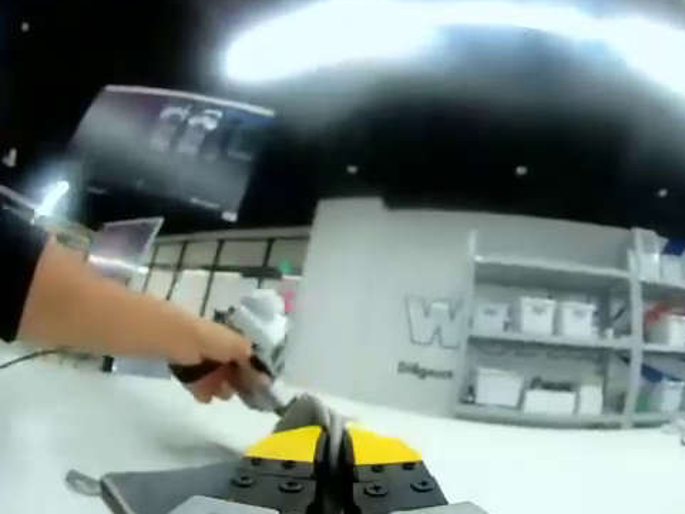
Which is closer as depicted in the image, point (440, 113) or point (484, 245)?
point (440, 113)

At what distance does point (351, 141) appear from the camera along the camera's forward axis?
280.8 centimetres

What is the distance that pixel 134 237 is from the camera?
0.609m

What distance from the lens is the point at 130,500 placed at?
13.0 cm

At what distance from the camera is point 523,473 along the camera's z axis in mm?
353

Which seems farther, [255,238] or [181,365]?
[255,238]

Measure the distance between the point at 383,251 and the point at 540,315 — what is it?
1700 millimetres

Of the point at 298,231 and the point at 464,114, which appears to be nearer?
the point at 464,114

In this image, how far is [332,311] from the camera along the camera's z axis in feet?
9.616

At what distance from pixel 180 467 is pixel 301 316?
2758 millimetres

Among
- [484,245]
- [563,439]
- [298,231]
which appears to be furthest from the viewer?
[298,231]

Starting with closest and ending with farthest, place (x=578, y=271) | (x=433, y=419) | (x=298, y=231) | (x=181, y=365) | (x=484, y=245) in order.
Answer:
(x=181, y=365) < (x=433, y=419) < (x=578, y=271) < (x=484, y=245) < (x=298, y=231)

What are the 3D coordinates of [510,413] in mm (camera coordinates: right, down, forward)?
(1234, 1080, 1717)

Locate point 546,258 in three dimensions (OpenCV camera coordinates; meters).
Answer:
(2.013, -0.044, 2.508)

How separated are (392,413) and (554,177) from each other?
2.621 m

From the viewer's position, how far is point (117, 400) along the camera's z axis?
0.354 meters

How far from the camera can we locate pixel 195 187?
677 mm

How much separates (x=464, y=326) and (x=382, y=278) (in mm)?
1165

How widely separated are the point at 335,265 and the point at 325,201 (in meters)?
0.795

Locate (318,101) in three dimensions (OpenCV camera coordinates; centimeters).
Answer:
(-19.4, -137.5, 241.2)

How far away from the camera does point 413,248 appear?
3.022 meters

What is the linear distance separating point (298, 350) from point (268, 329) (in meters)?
2.641

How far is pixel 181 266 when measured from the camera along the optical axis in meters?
4.769
